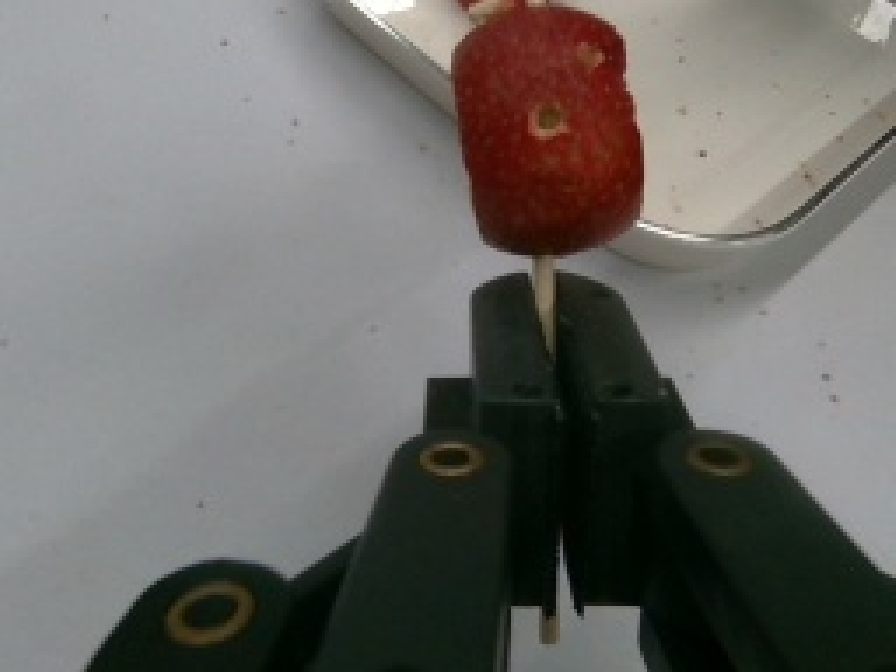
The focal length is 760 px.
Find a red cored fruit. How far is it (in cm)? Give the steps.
Pixel: (547, 110)
Endpoints: (527, 7), (571, 251)
Size in pixels = √((571 − 527)² + (251 − 7)²) = 248 px
Real size ≈ 2.8 cm
Depth = focal length × real size ÷ size in pixels = 760 × 2.8 ÷ 248 = 8.6 cm
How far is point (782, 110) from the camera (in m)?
0.193
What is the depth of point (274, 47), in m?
0.194
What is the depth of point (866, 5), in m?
0.222
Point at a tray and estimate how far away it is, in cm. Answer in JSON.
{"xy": [813, 26], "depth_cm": 21.4}
